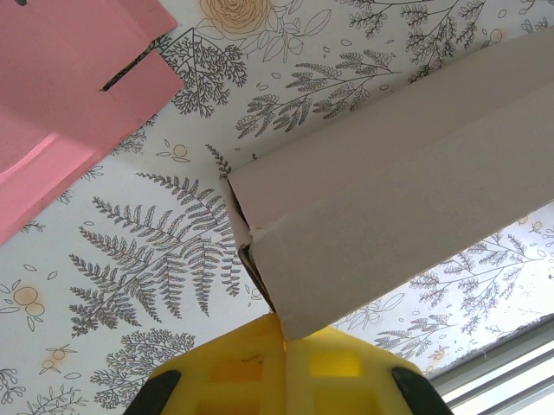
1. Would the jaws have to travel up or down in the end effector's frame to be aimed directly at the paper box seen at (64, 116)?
up
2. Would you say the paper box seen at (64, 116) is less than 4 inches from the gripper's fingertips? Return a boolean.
false
